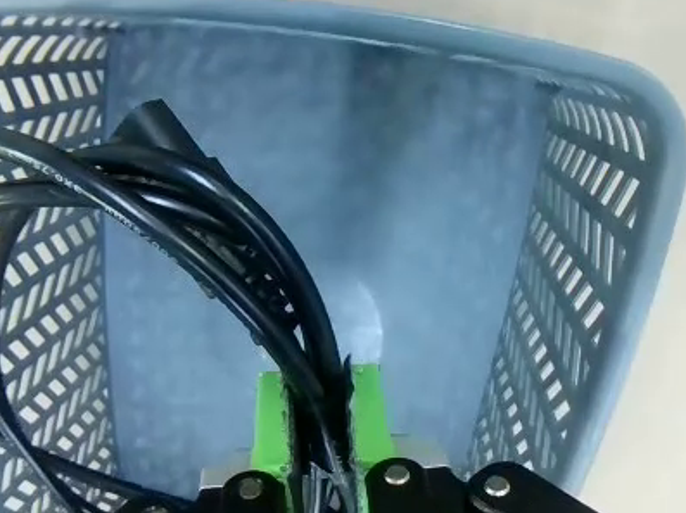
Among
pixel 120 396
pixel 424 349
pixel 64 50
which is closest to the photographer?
pixel 64 50

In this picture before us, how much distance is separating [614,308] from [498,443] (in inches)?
4.94

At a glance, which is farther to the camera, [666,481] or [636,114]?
[666,481]

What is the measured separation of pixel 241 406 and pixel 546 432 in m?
0.181

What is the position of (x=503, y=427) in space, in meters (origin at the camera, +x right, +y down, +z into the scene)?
(0.070, 0.075, 0.262)

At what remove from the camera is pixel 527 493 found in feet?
0.328

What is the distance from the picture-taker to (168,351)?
1.063 ft

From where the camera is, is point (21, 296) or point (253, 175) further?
point (253, 175)

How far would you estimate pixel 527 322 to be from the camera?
0.825ft

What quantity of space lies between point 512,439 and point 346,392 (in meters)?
0.137

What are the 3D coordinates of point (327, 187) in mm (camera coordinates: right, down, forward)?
(-7, -31, 281)

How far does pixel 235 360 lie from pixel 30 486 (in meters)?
0.125

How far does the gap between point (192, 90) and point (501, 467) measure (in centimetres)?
22.2

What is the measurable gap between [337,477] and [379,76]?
0.176 m

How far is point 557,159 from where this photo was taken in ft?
0.772

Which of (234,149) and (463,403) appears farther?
(463,403)

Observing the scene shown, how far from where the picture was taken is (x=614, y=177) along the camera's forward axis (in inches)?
6.78

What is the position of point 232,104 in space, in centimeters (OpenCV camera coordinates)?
(-4.9, -6.8, 27.2)

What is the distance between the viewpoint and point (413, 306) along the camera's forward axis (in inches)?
11.70

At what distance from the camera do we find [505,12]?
0.246m

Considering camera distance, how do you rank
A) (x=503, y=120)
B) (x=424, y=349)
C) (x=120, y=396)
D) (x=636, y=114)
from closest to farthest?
(x=636, y=114)
(x=503, y=120)
(x=424, y=349)
(x=120, y=396)

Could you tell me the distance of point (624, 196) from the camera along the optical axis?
0.164 metres

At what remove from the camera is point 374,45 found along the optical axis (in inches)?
10.07
